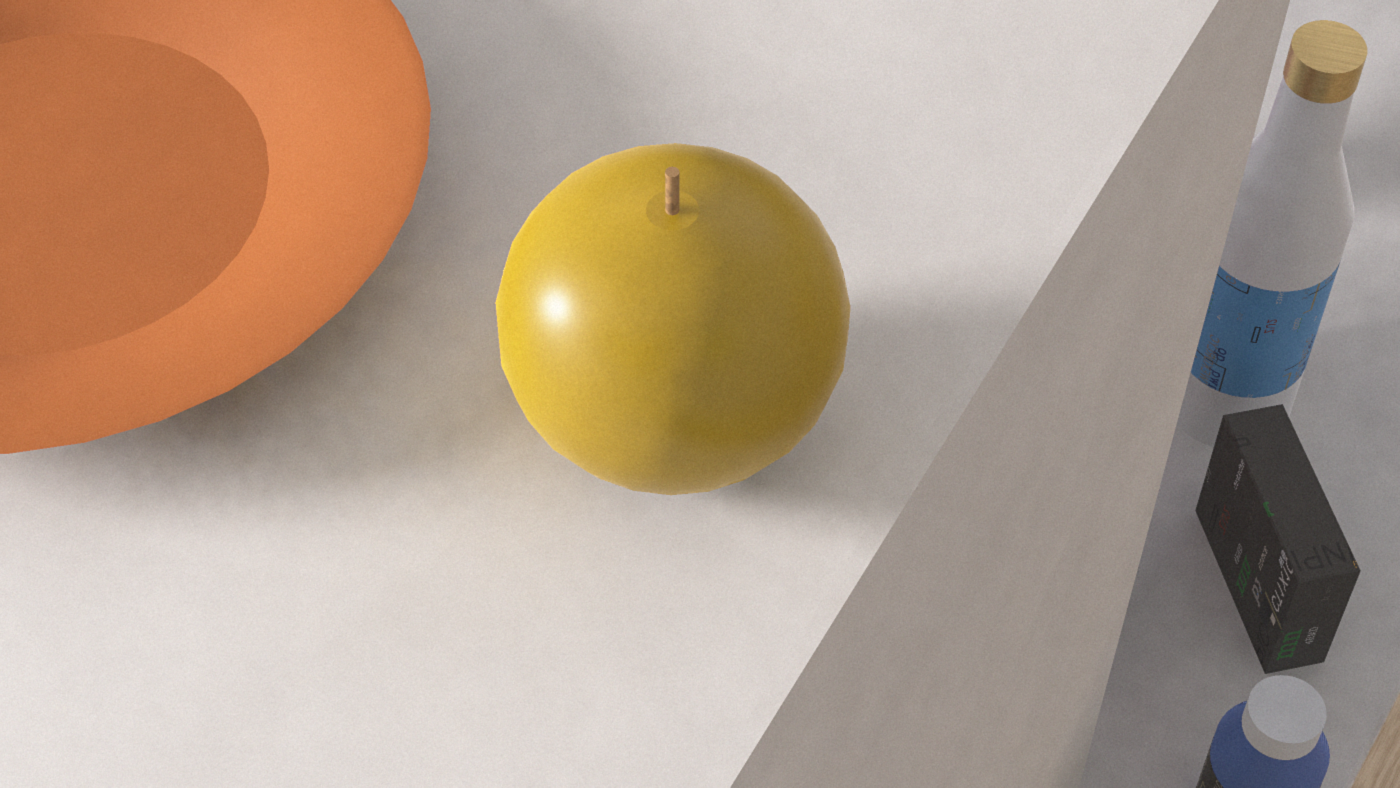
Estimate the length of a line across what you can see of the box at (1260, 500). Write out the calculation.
Actual size ~ 11.3 cm
Edge pixels: (1224, 415), (1326, 655)
Apparent size = sqrt((1326 - 1224)**2 + (655 - 415)**2) = 261 px
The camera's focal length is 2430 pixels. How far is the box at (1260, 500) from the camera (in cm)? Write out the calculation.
Depth = focal length * actual size / apparent size = 2430 * 11.3 / 261 = 105.2 cm
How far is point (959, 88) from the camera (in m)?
0.545
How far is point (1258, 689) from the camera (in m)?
0.940
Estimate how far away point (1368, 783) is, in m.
2.078
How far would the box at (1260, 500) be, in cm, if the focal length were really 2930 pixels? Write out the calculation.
Depth = focal length * actual size / apparent size = 2930 * 11.3 / 261 = 126.9 cm
